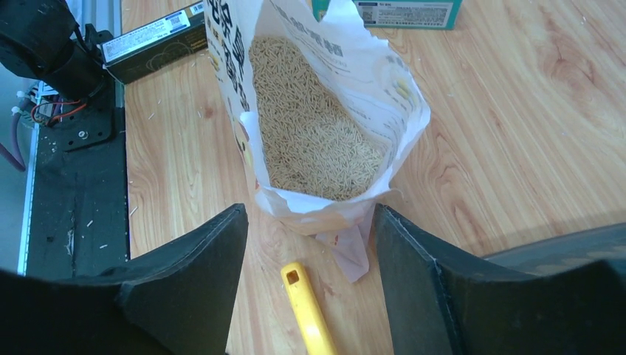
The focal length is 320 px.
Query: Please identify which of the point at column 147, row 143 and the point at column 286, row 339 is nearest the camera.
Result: Looks like the point at column 286, row 339.
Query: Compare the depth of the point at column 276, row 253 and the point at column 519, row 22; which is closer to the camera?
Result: The point at column 276, row 253 is nearer the lens.
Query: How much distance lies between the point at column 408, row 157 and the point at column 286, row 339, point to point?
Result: Looks like 22.8 cm.
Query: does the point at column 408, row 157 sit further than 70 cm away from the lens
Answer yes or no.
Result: No.
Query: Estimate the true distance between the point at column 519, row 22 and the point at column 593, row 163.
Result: Looks like 20.3 cm.
